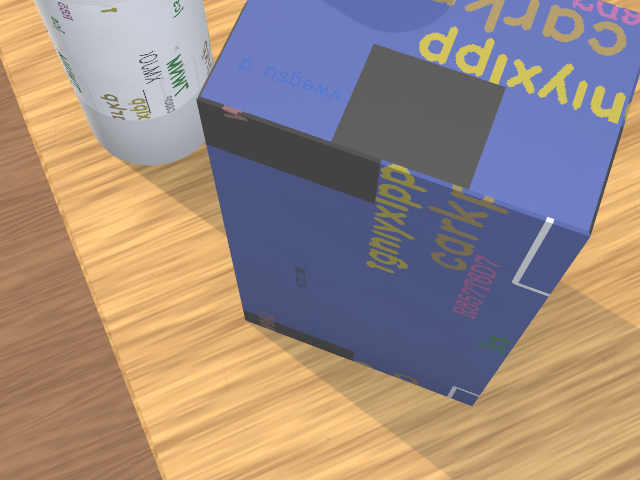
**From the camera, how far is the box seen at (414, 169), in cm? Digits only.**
22.1

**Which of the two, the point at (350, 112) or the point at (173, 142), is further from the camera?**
point at (173, 142)

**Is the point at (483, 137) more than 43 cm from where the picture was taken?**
no

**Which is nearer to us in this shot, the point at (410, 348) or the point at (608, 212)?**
point at (410, 348)

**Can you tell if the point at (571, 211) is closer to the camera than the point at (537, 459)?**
yes

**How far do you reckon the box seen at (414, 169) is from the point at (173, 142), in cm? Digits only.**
20.4

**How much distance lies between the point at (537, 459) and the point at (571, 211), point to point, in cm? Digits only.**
18.1

